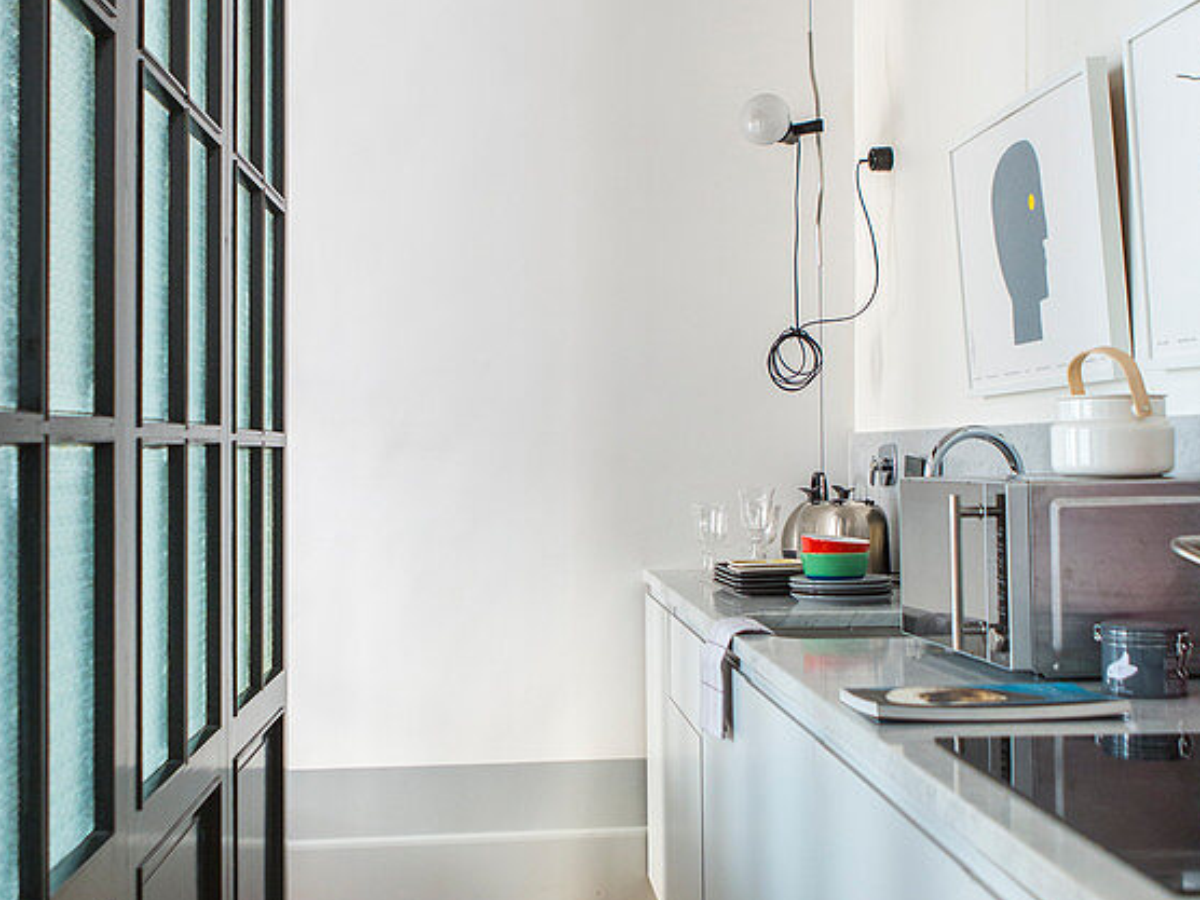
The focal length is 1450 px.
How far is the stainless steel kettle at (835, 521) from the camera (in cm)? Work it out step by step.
Edge pixels: (781, 535), (889, 535)
Real size ≈ 23.3 cm
Apparent size = 889 - 781 = 108 px
Distance from the camera = focal length × real size / apparent size = 1450 × 23.3 / 108 = 312.8 cm
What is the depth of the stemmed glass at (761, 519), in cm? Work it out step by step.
Edge pixels: (757, 489), (765, 558)
Real size ≈ 15.5 cm
Apparent size = √((765 - 757)² + (558 - 489)²) = 69 px
Distance from the camera = focal length × real size / apparent size = 1450 × 15.5 / 69 = 325.7 cm
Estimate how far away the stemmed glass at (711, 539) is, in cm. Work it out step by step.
Edge pixels: (709, 504), (709, 573)
Real size ≈ 15.5 cm
Apparent size = 573 - 504 = 69 px
Distance from the camera = focal length × real size / apparent size = 1450 × 15.5 / 69 = 325.7 cm
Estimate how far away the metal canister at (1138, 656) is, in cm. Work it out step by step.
Edge pixels: (1100, 659), (1191, 659)
Real size ≈ 10.2 cm
Apparent size = 1191 - 1100 = 91 px
Distance from the camera = focal length × real size / apparent size = 1450 × 10.2 / 91 = 162.5 cm
